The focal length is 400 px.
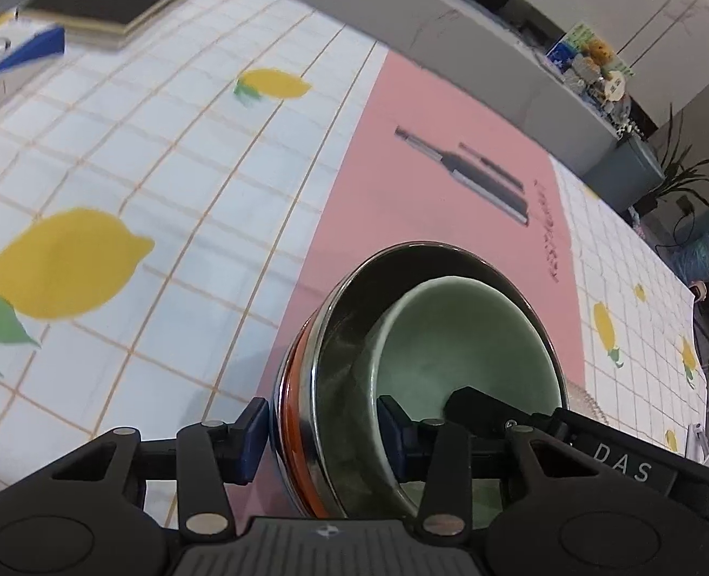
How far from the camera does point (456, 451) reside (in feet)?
0.284

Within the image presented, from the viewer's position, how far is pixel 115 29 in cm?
26.0

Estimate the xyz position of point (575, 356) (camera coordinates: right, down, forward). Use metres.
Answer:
(0.217, 0.064, 0.348)

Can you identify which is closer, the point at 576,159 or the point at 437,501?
the point at 437,501

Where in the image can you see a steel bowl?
(341, 339)

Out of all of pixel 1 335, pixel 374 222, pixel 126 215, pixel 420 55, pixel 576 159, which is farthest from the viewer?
pixel 576 159

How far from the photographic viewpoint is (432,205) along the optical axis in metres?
0.342

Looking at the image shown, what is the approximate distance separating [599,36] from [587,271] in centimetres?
163.0

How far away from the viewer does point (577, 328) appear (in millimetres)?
372

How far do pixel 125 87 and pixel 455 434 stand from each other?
0.331 meters

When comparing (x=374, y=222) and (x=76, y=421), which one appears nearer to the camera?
(x=76, y=421)

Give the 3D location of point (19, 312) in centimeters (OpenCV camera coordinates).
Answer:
(-17.7, 1.0, 15.9)

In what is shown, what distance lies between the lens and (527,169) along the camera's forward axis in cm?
48.2

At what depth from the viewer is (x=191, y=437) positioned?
0.090 m

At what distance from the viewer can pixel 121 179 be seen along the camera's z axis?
22.2 centimetres

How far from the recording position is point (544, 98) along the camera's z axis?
143.2 cm

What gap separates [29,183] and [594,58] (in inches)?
77.29

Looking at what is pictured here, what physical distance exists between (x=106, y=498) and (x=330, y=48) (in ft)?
1.572

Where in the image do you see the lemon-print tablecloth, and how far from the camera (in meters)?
[120,176], 0.223 meters
